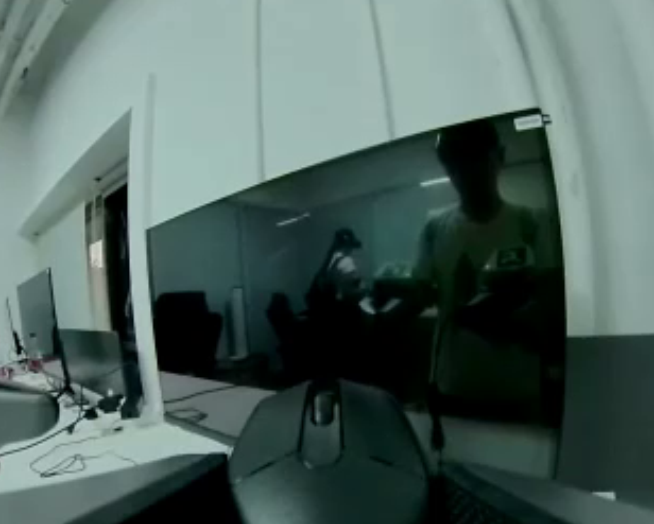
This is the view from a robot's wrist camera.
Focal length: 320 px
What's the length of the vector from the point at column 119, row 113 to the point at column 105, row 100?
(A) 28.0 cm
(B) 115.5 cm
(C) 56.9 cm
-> A
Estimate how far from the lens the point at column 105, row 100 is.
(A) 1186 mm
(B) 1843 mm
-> A
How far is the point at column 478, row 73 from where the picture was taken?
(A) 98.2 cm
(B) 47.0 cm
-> B
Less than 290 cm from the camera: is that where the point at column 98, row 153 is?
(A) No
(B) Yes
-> B
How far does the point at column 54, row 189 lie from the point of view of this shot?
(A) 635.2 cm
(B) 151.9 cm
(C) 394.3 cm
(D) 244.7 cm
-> B
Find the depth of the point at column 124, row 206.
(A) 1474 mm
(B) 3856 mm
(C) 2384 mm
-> A
